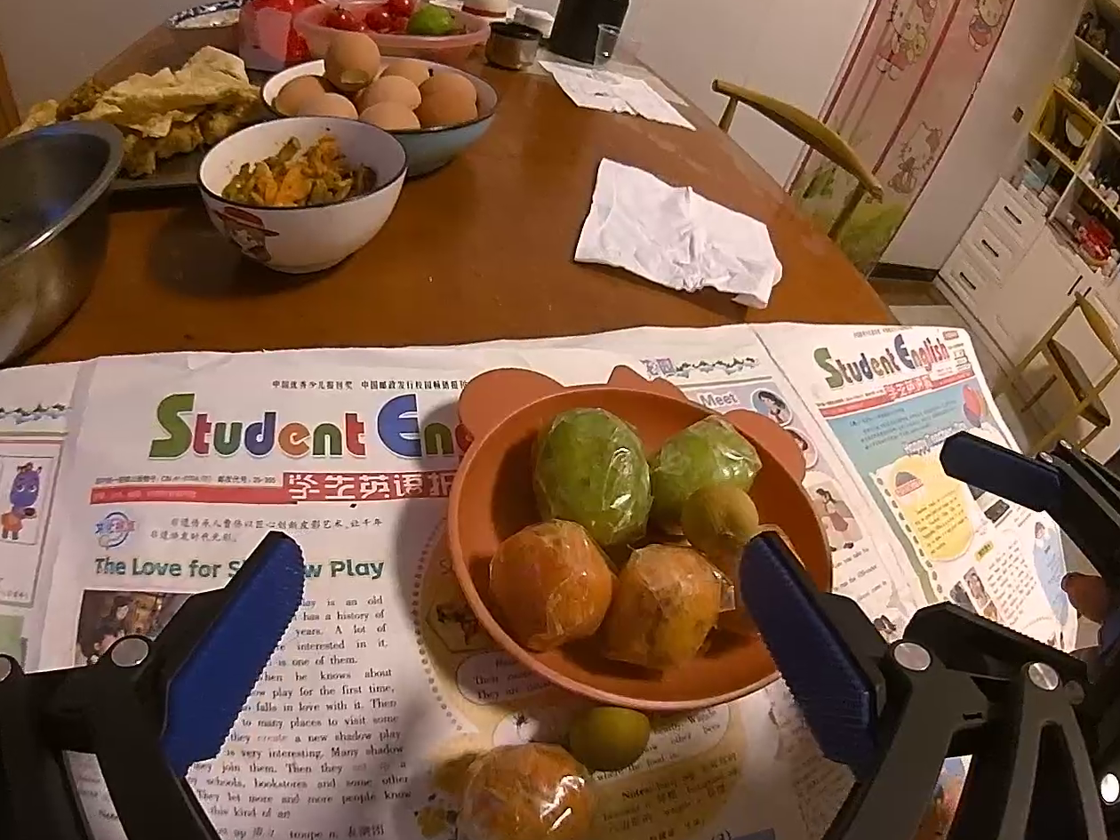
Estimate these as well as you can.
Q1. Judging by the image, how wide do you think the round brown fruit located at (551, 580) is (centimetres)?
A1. around 4 cm

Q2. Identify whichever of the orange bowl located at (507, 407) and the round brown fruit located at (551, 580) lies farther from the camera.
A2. the orange bowl

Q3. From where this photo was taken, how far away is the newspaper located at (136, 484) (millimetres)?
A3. around 175 mm

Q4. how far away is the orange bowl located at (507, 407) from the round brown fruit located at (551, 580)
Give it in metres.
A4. around 0.08 m

